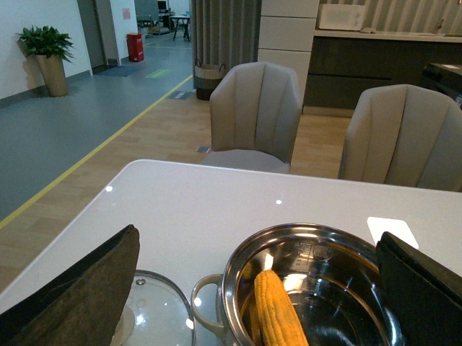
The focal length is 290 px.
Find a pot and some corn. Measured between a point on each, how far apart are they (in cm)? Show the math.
Pot: at (326, 266), depth ≈ 41.5 cm
Corn: at (283, 331), depth ≈ 31.0 cm
Offset across the image ≈ 9.0 cm
Depth offset = 41.5 − 31.0 = 10.5 cm
Straight-line distance = √(offset across the image² + depth offset²) = √(9.0² + 10.5²) = 13.8 cm
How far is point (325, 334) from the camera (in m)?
0.391
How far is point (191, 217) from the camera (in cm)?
66.8
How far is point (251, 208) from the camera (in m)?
0.704
